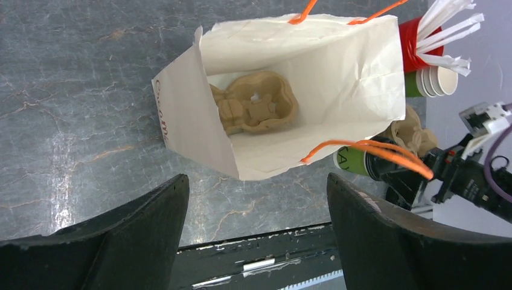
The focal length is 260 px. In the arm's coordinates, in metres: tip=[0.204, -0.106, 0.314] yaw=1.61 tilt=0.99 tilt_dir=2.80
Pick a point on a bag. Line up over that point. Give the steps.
Bag: at (336, 60)
Where the gripper would land: (225, 172)
Error right in the picture ≈ 0.187 m
Error up in the picture ≈ 0.134 m
Picture right, in the arm's axes = (cos(yaw), sin(yaw)) = (cos(1.61), sin(1.61)) = (-0.039, 0.999)
Picture up, in the arm's axes = (-sin(yaw), cos(yaw)) = (-0.999, -0.039)
Move = error right · picture right + error up · picture up = 0.187 · (-0.039, 0.999) + 0.134 · (-0.999, -0.039) = (-0.141, 0.182) m
Goal = tip + move = (0.204, -0.106) + (-0.141, 0.182) = (0.063, 0.076) m
Distance to move = √((-0.141)² + 0.182²) = 0.230 m
Lined up before the move (within 0.02 m)? 0.230 ≥ 0.02, so no
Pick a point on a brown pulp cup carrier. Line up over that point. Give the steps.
Brown pulp cup carrier: at (256, 103)
Where the gripper would land: (225, 172)
Error right in the picture ≈ 0.154 m
Error up in the picture ≈ 0.098 m
Picture right, in the arm's axes = (cos(yaw), sin(yaw)) = (cos(1.61), sin(1.61)) = (-0.039, 0.999)
Picture up, in the arm's axes = (-sin(yaw), cos(yaw)) = (-0.999, -0.039)
Move = error right · picture right + error up · picture up = 0.154 · (-0.039, 0.999) + 0.098 · (-0.999, -0.039) = (-0.104, 0.150) m
Goal = tip + move = (0.204, -0.106) + (-0.104, 0.150) = (0.100, 0.044) m
Distance to move = √((-0.104)² + 0.150²) = 0.183 m
Lined up before the move (within 0.02 m)? 0.183 ≥ 0.02, so no
